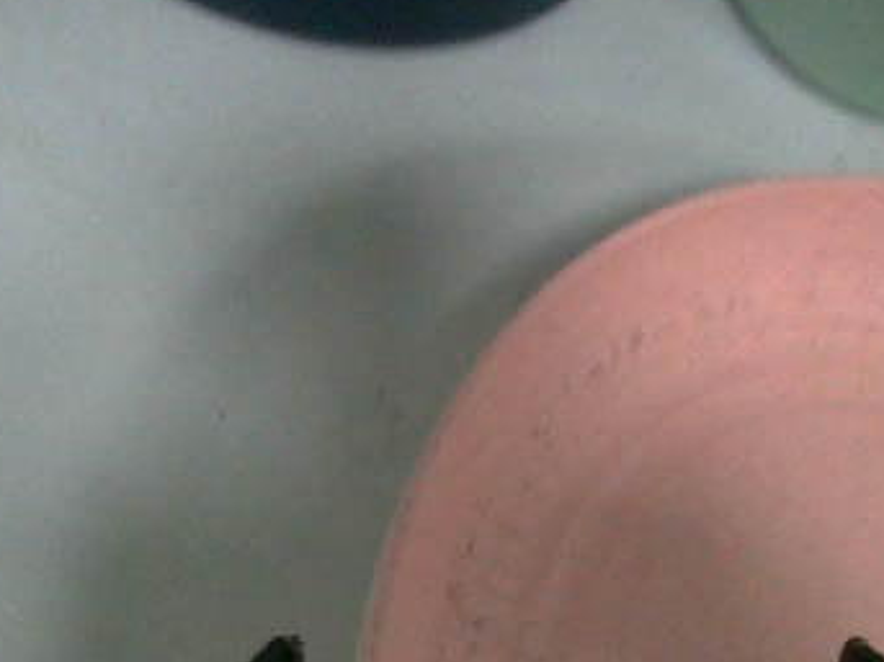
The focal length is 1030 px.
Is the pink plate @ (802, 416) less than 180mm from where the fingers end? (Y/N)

Y

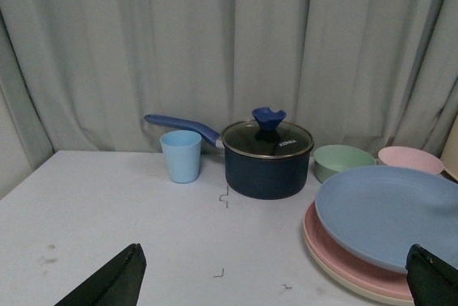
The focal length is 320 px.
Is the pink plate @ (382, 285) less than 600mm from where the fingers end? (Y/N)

Y

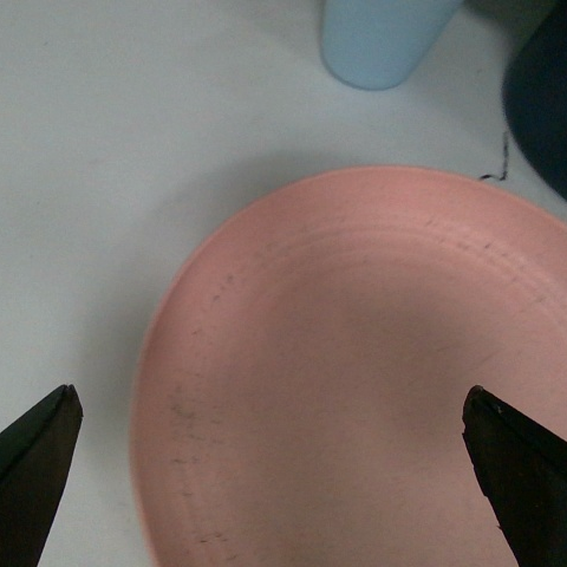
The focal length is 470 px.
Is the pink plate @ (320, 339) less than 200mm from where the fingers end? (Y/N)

Y

